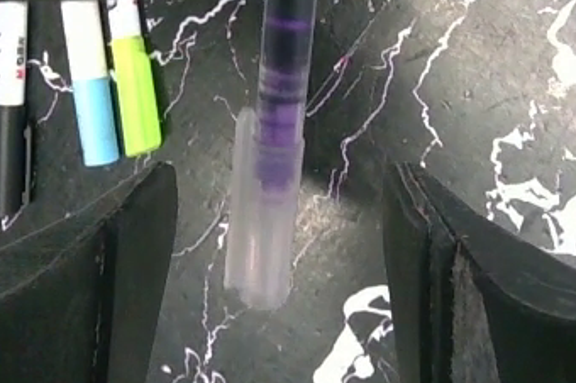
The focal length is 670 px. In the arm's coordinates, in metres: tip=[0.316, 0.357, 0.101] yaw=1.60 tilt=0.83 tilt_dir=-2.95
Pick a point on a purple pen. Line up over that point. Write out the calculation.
Purple pen: pixel (263, 253)
Where the gripper would land: (324, 132)
Offset right in the picture ≈ -0.006 m
Offset up in the picture ≈ -0.022 m
Picture right, in the arm's axes = (cos(yaw), sin(yaw)) = (cos(1.60), sin(1.60)) = (-0.029, 1.000)
Picture up, in the arm's axes = (-sin(yaw), cos(yaw)) = (-1.000, -0.029)
Move = offset right × picture right + offset up × picture up = -0.006 × (-0.029, 1.000) + (-0.022) × (-1.000, -0.029) = (0.022, -0.005) m
Target = tip + move = (0.316, 0.357) + (0.022, -0.005) = (0.338, 0.352) m
Length of the move = √(0.022² + (-0.005)²) = 0.023 m
Already lined up (within 0.02 m)? 0.023 ≥ 0.02, so no
